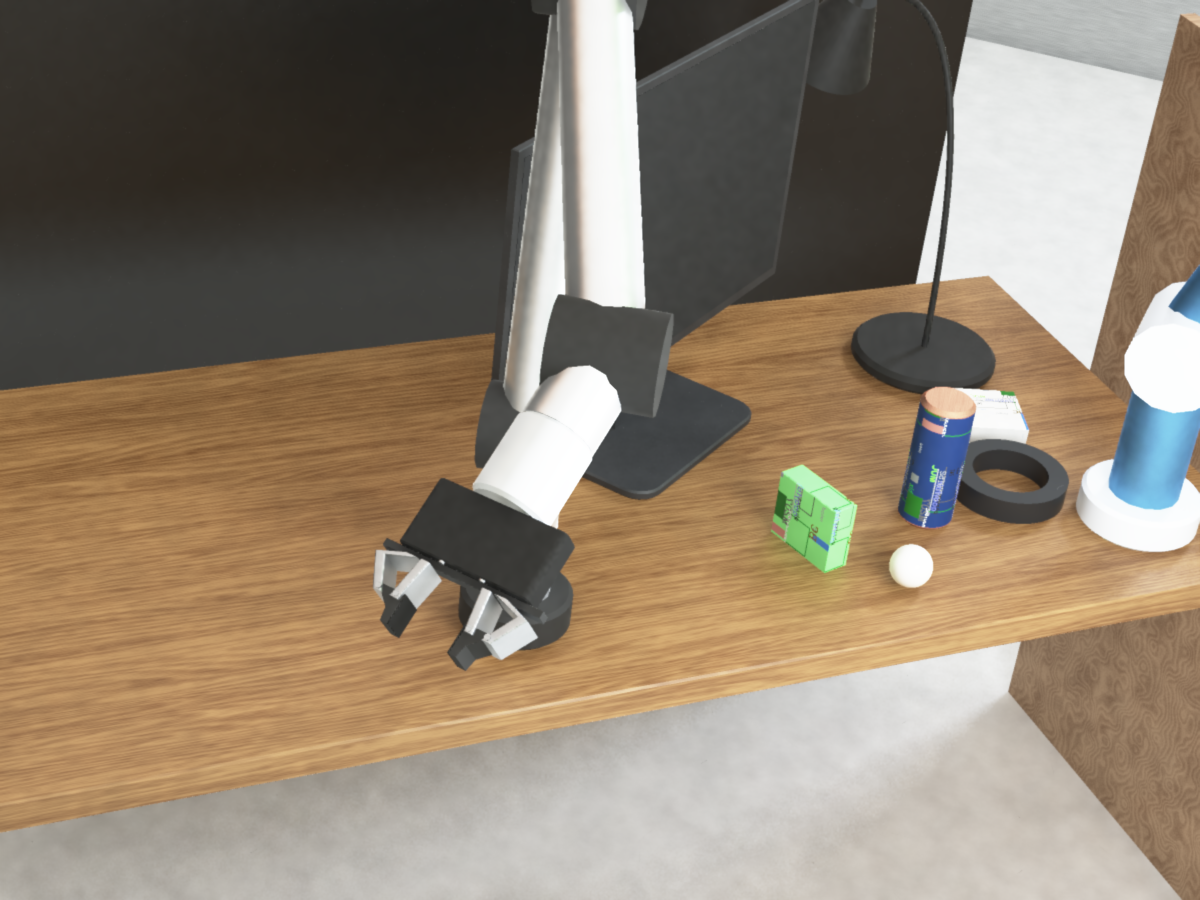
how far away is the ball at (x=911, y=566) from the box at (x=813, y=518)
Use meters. 0.10
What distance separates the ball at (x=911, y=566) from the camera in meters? 2.08
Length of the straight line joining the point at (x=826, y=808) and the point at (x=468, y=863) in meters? 0.47
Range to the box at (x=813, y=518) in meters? 2.10
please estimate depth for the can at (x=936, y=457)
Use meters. 2.14
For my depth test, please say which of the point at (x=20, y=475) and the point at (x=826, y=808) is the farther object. point at (x=826, y=808)
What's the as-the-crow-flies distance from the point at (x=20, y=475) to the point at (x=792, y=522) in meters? 0.72
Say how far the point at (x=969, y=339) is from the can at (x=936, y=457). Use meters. 0.37
